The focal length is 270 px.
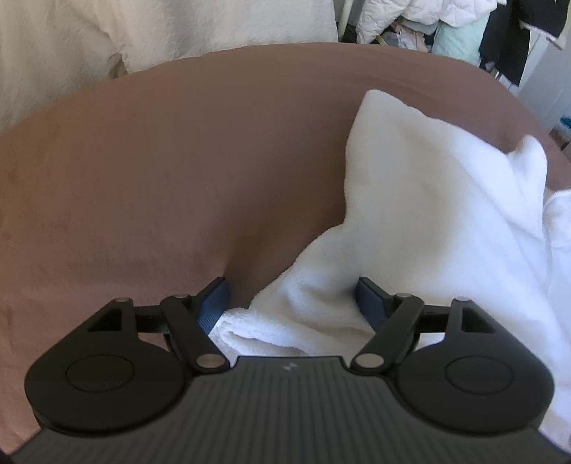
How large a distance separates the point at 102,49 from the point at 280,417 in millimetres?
536

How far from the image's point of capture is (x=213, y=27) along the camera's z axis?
1.244 ft

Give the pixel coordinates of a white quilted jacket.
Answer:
(413, 9)

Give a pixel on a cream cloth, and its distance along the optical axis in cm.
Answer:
(141, 32), 30.5 cm

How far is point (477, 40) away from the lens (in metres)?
0.631

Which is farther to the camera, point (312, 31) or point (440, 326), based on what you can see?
point (312, 31)

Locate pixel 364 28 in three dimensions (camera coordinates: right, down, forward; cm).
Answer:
(24.1, -62.6, 64.2)

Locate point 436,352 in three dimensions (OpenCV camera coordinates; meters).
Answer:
(0.042, 0.034, 0.063)

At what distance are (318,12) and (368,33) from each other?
1.116 feet

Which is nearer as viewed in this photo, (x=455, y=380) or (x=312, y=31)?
(x=455, y=380)

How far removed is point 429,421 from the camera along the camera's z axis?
1.73 inches

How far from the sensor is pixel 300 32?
0.453 metres

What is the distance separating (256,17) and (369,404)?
566 millimetres

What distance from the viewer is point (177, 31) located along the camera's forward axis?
0.342 m

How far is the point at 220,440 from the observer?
4.2 centimetres

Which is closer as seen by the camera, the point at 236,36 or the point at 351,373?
the point at 351,373

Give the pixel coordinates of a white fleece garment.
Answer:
(431,214)

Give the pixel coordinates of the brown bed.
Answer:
(159, 195)

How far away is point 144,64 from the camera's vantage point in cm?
34.6

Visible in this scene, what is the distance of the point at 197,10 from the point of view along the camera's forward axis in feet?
1.113

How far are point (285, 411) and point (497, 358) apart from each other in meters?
0.061
